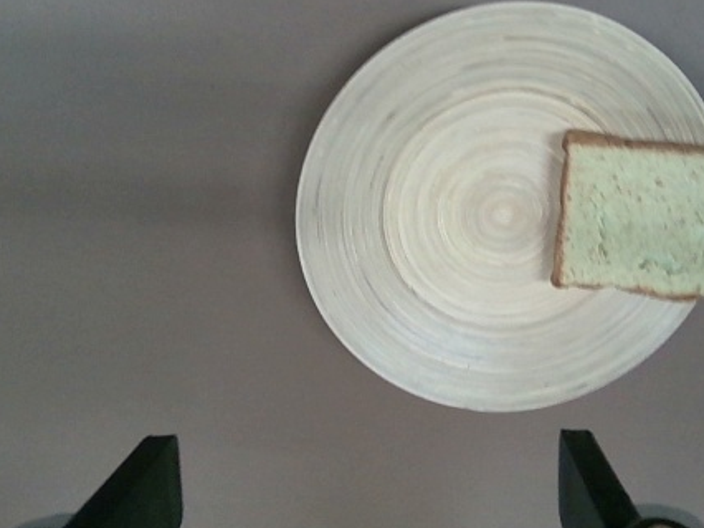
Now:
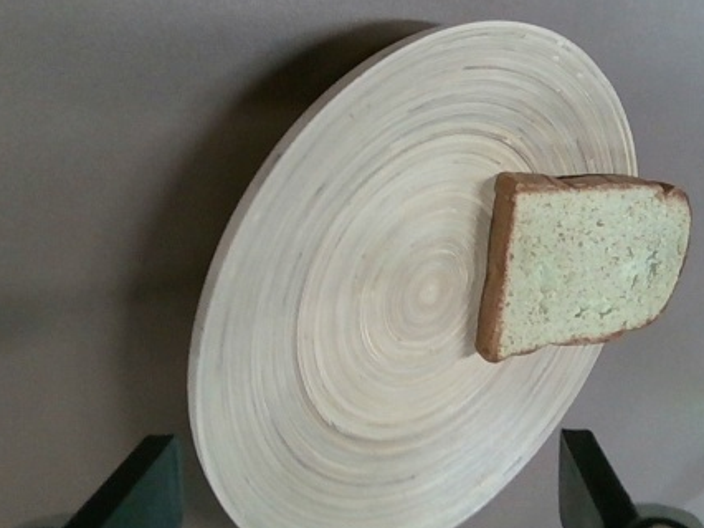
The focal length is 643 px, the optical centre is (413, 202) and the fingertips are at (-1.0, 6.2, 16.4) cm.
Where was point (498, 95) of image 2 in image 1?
[550, 61]
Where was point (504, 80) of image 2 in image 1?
[551, 49]
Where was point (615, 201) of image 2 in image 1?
[675, 164]
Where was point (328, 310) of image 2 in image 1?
[409, 203]
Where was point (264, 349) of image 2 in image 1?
[354, 213]
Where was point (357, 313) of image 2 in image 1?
[435, 213]
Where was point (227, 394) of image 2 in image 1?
[322, 233]
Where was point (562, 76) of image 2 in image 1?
[612, 49]
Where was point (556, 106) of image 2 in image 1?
[615, 75]
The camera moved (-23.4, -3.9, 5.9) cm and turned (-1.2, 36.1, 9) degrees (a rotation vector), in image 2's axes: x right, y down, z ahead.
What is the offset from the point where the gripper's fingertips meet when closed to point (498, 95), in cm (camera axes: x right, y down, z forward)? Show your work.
Same point in image 1: (550, 61)
Lens distortion: small
Corrected for the turn = (550, 61) rotated by (1.2, -36.1, -9) degrees = (98, 47)
Disparity in x = 98 - 498 = -400 px
Pixels from centre = 98 - 413 = -315 px
Depth = (focal length * move right - pixels from centre * move ahead) / disparity = (643 * (-23.4) - (-315) * 5.9) / (-400) = (-15046.2 - (-1858.5)) / (-400) = -13187.7 / (-400) = 33.0 cm
Right of the camera = (x - centre x) * depth / focal length = (498 - 413) * 33.0 / 643 = 4.4 cm
Down from the camera = (y - centre y) * depth / focal length = (95 - 202) * 33.0 / 643 = -5.5 cm
From the fingertips = (right, down, depth) - fingertips = (4.4, -5.5, 33.0) - (-1.0, 6.2, 16.4) = (5.4, -11.7, 16.6) cm
Would the fingertips close on that exact spot? no
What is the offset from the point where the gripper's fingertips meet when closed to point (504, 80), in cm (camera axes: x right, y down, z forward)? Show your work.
Same point in image 1: (551, 49)
Lens distortion: small
Corrected for the turn = (551, 49) rotated by (1.2, -36.1, -9) degrees = (97, 34)
Disparity in x = 97 - 504 = -407 px
Pixels from centre = 97 - 413 = -316 px
Depth = (focal length * move right - pixels from centre * move ahead) / disparity = (643 * (-23.4) - (-316) * 5.9) / (-407) = (-15046.2 - (-1864.4)) / (-407) = -13181.8 / (-407) = 32.4 cm
Right of the camera = (x - centre x) * depth / focal length = (504 - 413) * 32.4 / 643 = 4.6 cm
Down from the camera = (y - centre y) * depth / focal length = (80 - 202) * 32.4 / 643 = -6.1 cm
From the fingertips = (right, down, depth) - fingertips = (4.6, -6.1, 32.4) - (-1.0, 6.2, 16.4) = (5.6, -12.3, 16.0) cm
Would the fingertips close on that exact spot? no
